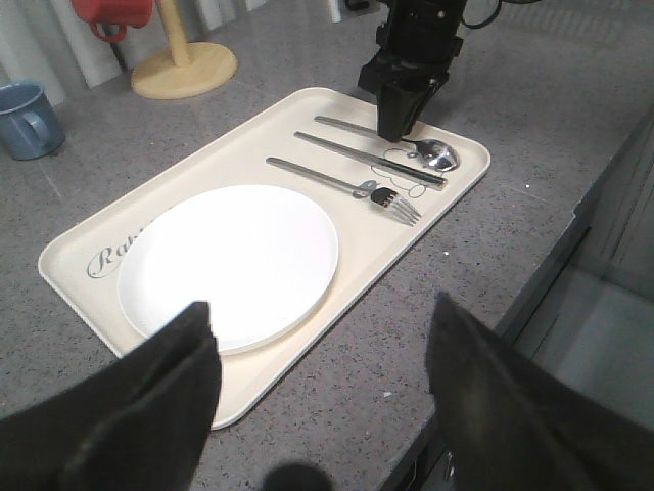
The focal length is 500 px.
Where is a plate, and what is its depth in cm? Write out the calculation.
Position in the image: (248, 250)
Edge pixels: (120, 269), (334, 269)
Apparent span = 334 - 120 = 214 px
Actual span ~ 18.2 cm
Distance from the camera = focal length * actual span / apparent span = 500 * 18.2 / 214 = 42.5 cm
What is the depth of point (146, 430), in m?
0.077
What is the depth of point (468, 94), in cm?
60.1
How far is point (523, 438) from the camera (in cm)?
7.6
